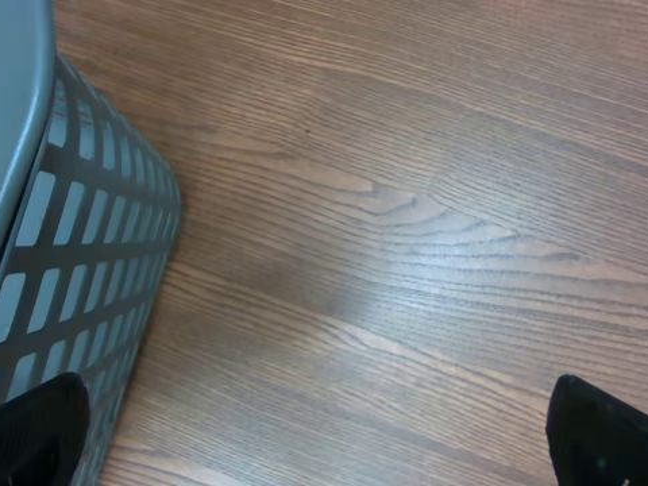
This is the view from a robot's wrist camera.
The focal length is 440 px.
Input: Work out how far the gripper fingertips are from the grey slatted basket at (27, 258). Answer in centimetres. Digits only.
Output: 12.7
